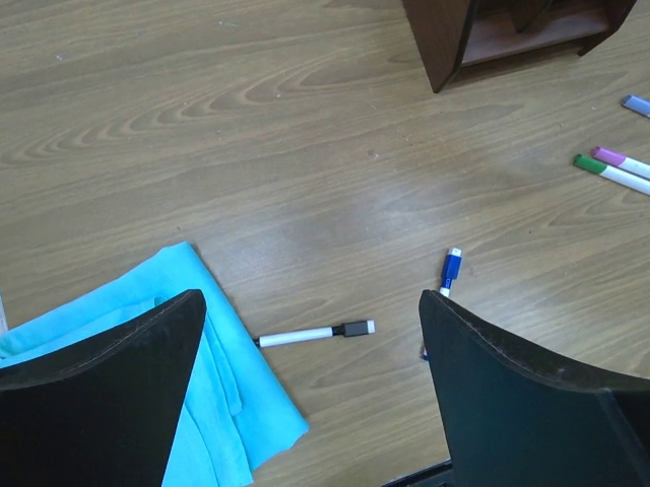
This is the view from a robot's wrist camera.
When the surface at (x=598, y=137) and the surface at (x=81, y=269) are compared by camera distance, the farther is the surface at (x=598, y=137).
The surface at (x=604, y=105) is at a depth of 43.5 cm.
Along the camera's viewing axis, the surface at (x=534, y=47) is 38.5 cm out.
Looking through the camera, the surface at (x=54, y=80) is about 37.1 cm away.
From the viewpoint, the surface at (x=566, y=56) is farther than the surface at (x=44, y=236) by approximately 8.1 cm.
